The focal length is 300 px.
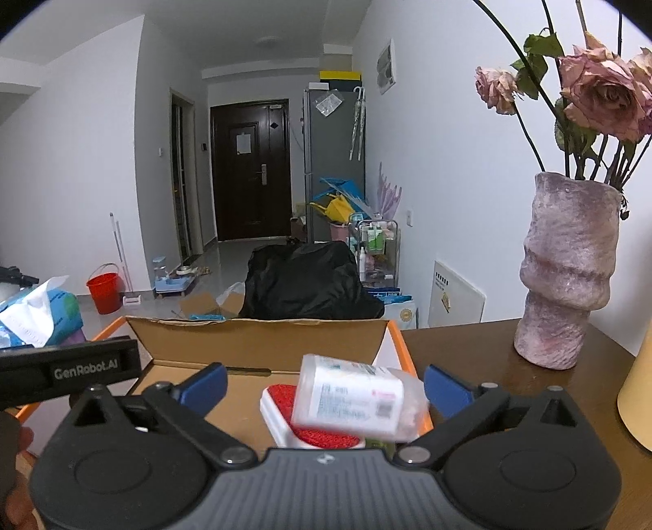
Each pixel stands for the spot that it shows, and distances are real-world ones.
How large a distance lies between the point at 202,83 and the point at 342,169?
282.4 centimetres

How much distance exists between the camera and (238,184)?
4.176m

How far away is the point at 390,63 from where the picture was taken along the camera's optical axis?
1.507 metres

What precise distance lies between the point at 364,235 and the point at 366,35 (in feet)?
6.458

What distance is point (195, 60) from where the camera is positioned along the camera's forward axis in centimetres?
288.8

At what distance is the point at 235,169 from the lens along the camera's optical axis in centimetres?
408.9

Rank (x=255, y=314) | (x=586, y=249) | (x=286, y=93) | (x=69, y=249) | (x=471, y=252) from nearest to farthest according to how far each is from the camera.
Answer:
1. (x=586, y=249)
2. (x=471, y=252)
3. (x=255, y=314)
4. (x=69, y=249)
5. (x=286, y=93)

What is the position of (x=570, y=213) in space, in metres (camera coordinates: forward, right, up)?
(0.243, 0.265, 0.089)

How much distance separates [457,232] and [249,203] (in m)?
3.783

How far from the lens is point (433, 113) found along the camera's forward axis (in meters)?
1.147

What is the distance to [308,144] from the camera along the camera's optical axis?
2.523m

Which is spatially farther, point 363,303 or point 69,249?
point 69,249

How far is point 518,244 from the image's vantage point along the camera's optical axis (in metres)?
0.734

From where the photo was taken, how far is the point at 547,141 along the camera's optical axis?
53.5 cm

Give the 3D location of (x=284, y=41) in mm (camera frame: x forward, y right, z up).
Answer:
(2725, -520, 3091)

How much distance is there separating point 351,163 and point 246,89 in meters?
2.466

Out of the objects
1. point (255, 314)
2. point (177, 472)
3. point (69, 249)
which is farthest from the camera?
point (69, 249)

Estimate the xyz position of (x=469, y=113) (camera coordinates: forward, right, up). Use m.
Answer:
(0.865, 0.512, 0.651)

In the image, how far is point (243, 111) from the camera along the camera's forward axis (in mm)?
3751

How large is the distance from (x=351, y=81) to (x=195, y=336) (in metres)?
2.960

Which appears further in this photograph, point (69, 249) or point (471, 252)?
point (69, 249)

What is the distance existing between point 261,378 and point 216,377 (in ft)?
0.756

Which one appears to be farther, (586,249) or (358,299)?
(358,299)
